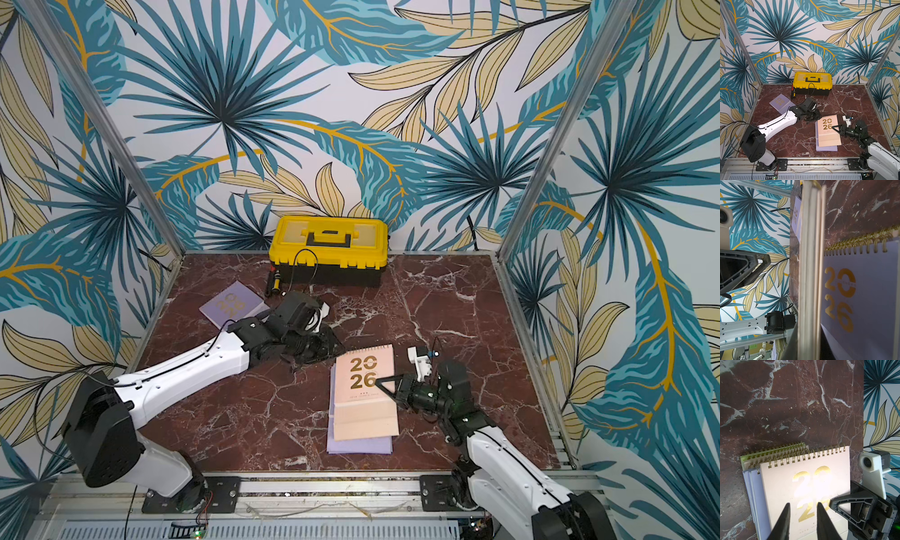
Give me the depth of the lime green calendar at (743, 460). [centimetres] Just the number.
Answer: 18.4
Give the lateral move that would center the gripper on the lime green calendar at (743, 460). [centimetres] Just the number. Positive means right.
Answer: -11.0
